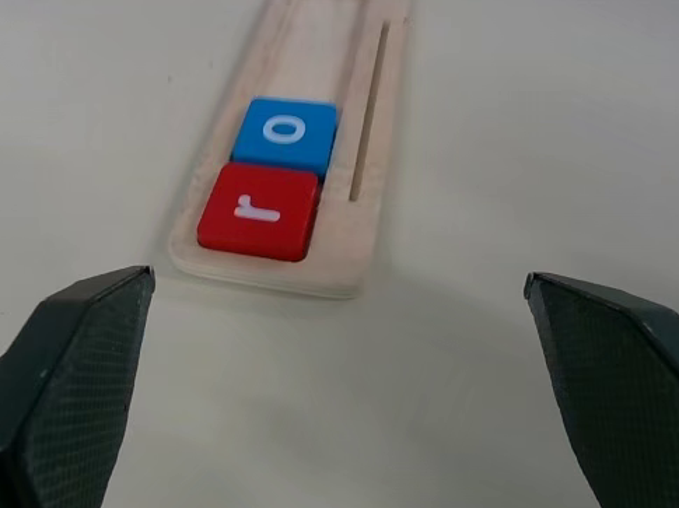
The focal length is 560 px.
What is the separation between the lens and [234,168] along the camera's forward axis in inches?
6.86

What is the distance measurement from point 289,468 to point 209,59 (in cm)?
17.1

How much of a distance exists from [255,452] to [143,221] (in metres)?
0.087

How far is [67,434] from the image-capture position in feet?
0.208

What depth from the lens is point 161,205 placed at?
180mm

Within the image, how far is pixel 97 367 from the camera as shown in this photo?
0.234ft

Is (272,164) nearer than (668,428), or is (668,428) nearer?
(668,428)

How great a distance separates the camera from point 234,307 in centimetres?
16.1

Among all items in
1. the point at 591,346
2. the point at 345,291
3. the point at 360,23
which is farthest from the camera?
the point at 360,23

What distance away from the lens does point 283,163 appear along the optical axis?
0.584 feet

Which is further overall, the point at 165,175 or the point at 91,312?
the point at 165,175

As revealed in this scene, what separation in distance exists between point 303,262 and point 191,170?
59 mm

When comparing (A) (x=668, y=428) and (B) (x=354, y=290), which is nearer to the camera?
(A) (x=668, y=428)

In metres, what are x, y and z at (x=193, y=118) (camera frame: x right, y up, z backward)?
(-0.055, 0.052, -0.205)

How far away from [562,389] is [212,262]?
0.104 m

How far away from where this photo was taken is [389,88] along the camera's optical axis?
0.213 metres

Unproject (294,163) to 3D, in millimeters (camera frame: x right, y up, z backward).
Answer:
(-15, 29, -178)

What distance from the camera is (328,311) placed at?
0.162 metres

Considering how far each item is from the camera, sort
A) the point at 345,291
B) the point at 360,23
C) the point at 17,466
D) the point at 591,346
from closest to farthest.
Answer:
the point at 17,466 < the point at 591,346 < the point at 345,291 < the point at 360,23

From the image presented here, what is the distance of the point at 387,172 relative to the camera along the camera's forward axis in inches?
7.61

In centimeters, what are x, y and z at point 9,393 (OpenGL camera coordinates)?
(-3.7, -1.6, -5.8)

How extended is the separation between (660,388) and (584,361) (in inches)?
0.63

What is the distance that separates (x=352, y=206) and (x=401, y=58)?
3.49 inches
